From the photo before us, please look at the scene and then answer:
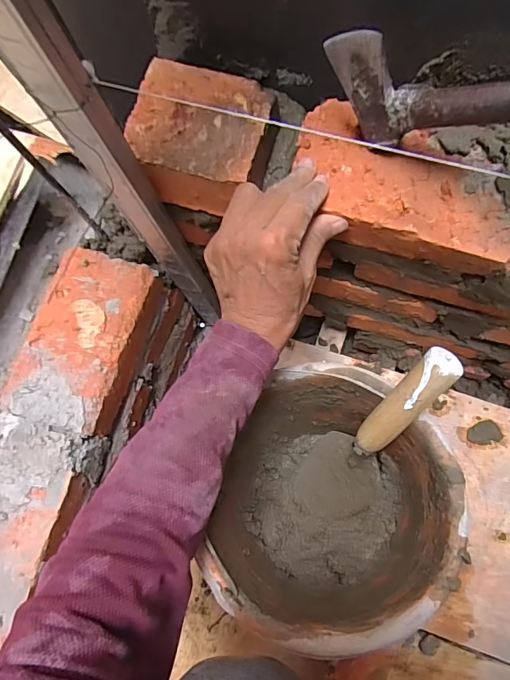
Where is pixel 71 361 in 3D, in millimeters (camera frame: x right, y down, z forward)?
(-189, 27, 461)

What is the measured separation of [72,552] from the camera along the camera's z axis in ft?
0.820

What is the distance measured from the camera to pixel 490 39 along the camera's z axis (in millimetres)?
295

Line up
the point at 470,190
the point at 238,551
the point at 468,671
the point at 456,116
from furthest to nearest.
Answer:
the point at 468,671 > the point at 238,551 > the point at 470,190 > the point at 456,116

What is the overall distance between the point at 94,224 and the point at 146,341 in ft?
0.448

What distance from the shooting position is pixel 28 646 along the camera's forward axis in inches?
8.25

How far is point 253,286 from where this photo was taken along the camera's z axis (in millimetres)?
309

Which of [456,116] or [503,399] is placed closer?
[456,116]

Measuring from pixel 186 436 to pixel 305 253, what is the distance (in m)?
0.165

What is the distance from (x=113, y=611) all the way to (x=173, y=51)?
1.422ft

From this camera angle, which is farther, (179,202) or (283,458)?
(283,458)

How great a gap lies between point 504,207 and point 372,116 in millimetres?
120

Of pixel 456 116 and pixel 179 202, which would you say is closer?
pixel 456 116

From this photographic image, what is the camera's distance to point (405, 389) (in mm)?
339

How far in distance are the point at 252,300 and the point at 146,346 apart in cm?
24.2

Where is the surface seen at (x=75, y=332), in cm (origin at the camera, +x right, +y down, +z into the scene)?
(-18.8, -0.3, 47.2)

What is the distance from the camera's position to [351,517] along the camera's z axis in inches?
17.61

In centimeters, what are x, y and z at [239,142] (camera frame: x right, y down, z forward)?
(-1.0, -15.0, 35.3)

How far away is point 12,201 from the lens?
1.755 ft

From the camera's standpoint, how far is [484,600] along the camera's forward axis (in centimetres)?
44.9

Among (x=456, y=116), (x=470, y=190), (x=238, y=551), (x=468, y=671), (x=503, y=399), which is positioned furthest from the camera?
(x=503, y=399)

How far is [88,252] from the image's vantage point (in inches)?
19.72

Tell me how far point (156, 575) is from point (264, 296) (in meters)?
0.201
